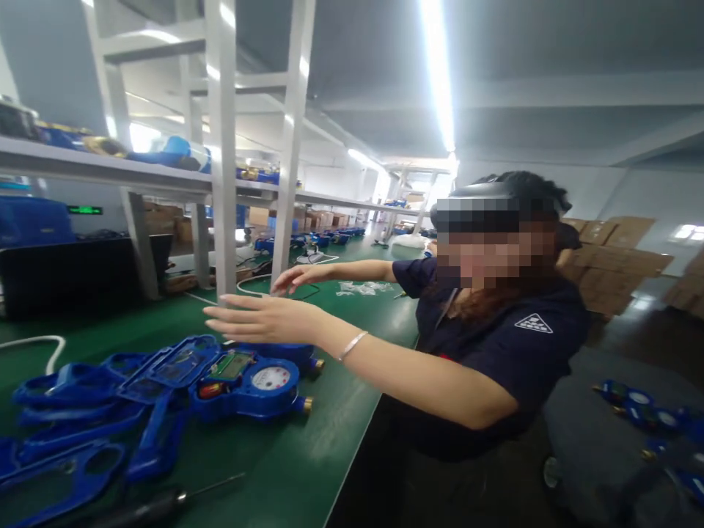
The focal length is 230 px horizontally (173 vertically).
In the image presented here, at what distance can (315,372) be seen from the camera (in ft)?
1.561

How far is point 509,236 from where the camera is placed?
40.5 cm

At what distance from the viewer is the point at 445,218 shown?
0.472 m

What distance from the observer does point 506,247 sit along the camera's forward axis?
40.8 centimetres

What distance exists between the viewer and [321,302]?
0.839m

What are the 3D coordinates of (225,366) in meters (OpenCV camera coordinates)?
(-0.197, 0.213, 0.369)

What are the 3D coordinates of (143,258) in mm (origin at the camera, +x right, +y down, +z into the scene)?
(-611, -21, 698)

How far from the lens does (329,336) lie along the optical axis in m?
0.311

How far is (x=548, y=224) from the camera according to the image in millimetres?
378

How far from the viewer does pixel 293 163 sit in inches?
22.28

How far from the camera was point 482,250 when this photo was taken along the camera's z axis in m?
0.432

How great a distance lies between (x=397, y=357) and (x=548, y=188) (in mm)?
434

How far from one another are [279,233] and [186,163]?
264mm

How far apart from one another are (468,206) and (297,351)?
504 mm

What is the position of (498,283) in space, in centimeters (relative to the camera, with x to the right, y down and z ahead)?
(26.7, 4.7, 41.5)
